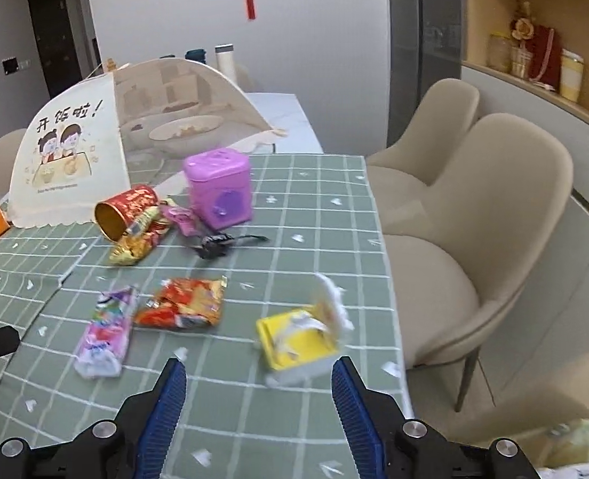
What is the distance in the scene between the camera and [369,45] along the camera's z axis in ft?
5.822

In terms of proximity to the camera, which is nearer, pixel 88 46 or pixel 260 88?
pixel 260 88

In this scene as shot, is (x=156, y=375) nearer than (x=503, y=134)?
Yes

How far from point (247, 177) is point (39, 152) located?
0.468 metres

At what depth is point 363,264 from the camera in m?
0.385

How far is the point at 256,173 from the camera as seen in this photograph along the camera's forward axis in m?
0.588

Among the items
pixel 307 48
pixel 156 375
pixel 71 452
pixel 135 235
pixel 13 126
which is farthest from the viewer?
pixel 13 126

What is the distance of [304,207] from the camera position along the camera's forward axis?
0.493 meters

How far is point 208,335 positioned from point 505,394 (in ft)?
3.596

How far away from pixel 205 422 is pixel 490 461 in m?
0.233

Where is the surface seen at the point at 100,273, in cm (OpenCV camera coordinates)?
(-25.9, 3.9, 38.5)

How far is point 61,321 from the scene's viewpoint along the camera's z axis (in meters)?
0.317

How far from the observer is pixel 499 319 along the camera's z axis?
636 mm

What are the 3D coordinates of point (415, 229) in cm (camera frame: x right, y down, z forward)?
(38.0, -3.9, 98.7)

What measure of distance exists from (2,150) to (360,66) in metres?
2.018

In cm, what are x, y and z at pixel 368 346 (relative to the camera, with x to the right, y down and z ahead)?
(7.1, 9.8, 29.3)

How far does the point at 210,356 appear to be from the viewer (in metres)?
0.285

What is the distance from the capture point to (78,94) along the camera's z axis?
1.715 ft

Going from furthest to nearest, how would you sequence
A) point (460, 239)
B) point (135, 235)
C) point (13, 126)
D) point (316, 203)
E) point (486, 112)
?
point (13, 126) > point (486, 112) > point (460, 239) > point (316, 203) > point (135, 235)

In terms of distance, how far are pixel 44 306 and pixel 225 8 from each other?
194.1cm

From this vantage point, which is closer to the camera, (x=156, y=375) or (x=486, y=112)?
(x=156, y=375)

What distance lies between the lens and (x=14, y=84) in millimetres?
1967

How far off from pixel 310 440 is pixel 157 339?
0.182 m
